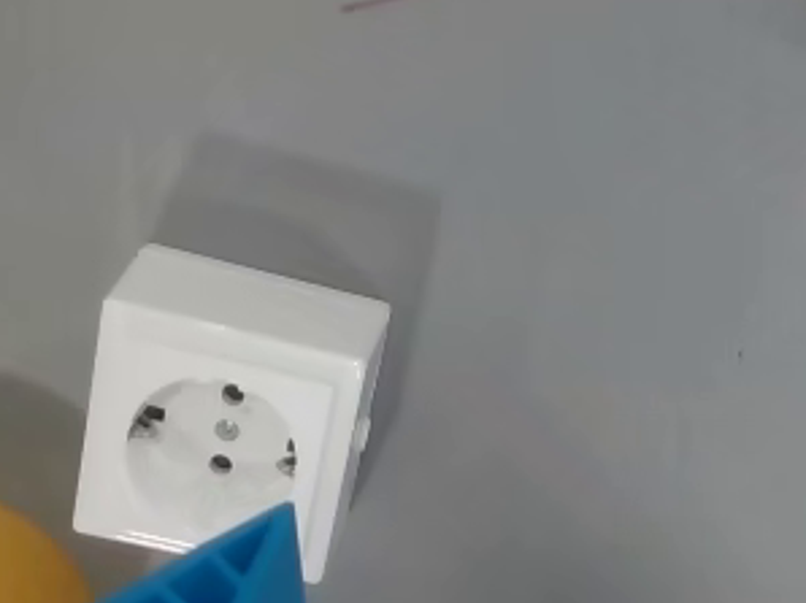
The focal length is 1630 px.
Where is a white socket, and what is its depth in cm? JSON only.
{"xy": [231, 379], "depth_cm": 38.0}
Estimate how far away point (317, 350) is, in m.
0.382
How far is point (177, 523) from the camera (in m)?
0.400
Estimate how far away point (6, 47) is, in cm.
39.6
